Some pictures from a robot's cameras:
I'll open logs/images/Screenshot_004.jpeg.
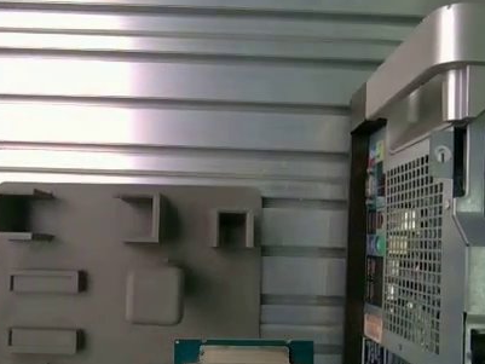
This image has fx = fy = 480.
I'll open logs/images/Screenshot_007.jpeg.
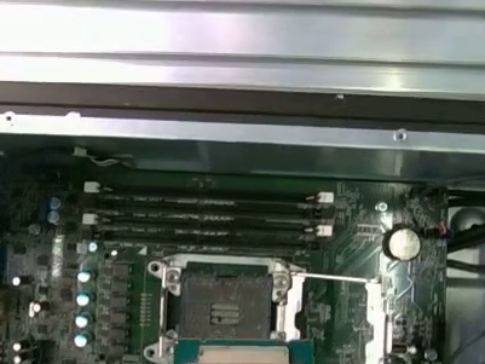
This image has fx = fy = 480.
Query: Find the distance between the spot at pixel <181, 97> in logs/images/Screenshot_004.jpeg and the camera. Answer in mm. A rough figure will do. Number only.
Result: 408
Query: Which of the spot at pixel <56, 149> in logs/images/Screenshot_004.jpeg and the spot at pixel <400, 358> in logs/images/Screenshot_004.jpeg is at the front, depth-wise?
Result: spot at pixel <400, 358> in logs/images/Screenshot_004.jpeg
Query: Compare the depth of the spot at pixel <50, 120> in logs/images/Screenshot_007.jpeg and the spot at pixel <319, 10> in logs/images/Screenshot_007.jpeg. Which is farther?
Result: spot at pixel <319, 10> in logs/images/Screenshot_007.jpeg
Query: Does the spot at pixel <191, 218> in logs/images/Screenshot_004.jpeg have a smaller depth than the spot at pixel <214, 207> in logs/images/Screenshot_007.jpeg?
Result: No.
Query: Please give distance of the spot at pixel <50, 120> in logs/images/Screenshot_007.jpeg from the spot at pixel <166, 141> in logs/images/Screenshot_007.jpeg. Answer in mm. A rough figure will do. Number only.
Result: 42
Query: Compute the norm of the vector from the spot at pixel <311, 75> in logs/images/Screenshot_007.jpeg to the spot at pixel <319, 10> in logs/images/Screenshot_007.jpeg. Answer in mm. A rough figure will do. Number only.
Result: 48
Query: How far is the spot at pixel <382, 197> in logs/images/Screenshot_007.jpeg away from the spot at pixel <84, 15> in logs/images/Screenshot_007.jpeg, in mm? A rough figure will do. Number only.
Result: 245
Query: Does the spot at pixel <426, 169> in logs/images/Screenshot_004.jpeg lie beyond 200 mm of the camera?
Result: Yes.
